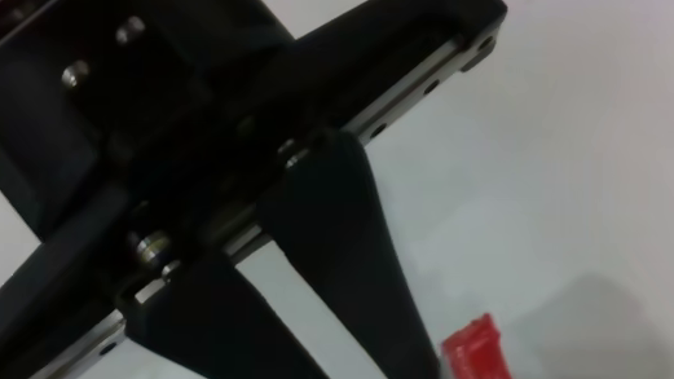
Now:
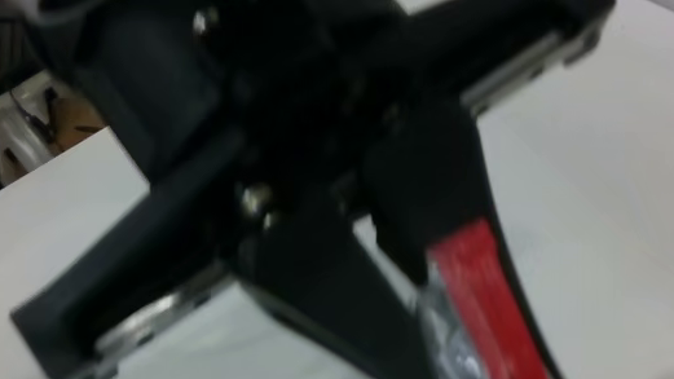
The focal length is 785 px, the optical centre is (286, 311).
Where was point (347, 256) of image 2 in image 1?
moved
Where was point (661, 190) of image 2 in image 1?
[642, 59]
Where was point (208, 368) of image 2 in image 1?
hidden
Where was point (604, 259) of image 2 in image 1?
[591, 146]
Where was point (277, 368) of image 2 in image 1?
hidden
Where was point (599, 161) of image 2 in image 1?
[565, 39]
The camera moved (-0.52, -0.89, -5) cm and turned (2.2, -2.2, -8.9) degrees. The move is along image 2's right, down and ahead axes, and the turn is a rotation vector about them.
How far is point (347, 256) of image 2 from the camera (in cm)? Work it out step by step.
Match in image 1: it moved, so can't triangulate
Estimated depth ≈ 15.8 cm
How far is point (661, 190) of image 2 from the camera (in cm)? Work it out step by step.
Match in image 1: (642, 59)
Lens distortion: small
With the camera's turn undone = (642, 59) rotated by (-2.2, 2.2, 8.9) degrees = (708, 148)
Shift in x = 708 − 661 = 47 px
Pixels from centre = 708 − 286 = 422 px
Depth = (focal length × move right − pixels from centre × move ahead) ÷ shift = (785 × (-0.52) − 422 × (-5)) ÷ 47 = (-408.2 − (-2110)) ÷ 47 = 1701.8 ÷ 47 = 36.2 cm
